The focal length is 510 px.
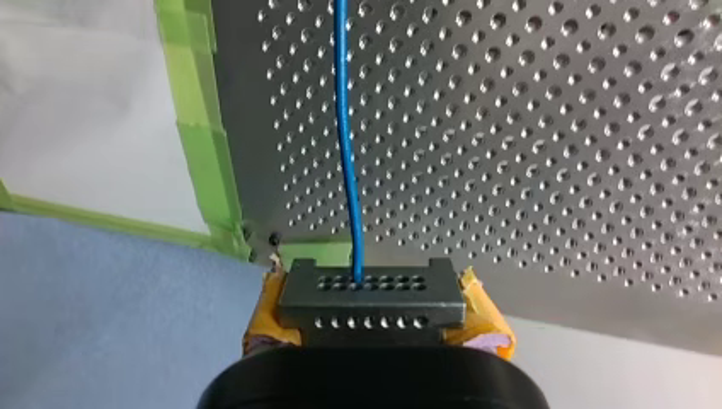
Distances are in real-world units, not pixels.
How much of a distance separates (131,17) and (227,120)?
0.095 m

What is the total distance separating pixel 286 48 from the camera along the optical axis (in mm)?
349

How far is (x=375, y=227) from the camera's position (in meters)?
0.437

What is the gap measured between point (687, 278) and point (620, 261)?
50mm

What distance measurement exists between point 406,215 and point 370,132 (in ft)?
0.266

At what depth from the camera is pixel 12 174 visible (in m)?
0.535

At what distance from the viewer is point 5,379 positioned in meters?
0.678

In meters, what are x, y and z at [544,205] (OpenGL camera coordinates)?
(0.133, 0.010, -0.378)

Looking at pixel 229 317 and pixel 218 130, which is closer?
pixel 218 130

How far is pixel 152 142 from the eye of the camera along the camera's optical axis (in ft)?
1.461

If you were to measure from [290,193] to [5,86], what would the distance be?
276 mm

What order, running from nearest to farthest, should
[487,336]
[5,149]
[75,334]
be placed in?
[487,336] < [5,149] < [75,334]

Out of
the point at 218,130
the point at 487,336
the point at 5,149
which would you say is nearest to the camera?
the point at 487,336

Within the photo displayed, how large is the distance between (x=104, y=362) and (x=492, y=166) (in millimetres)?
556

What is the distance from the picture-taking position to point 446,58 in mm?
325

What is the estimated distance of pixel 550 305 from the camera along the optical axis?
0.445 m

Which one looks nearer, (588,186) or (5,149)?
(588,186)

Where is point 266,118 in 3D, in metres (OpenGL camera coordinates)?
(-0.074, 0.077, -0.393)

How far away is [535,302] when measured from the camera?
0.446 meters

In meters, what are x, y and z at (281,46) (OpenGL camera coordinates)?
(-0.055, 0.117, -0.350)

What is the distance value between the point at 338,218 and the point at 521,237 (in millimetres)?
152

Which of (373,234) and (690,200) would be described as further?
(373,234)

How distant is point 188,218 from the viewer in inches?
19.84
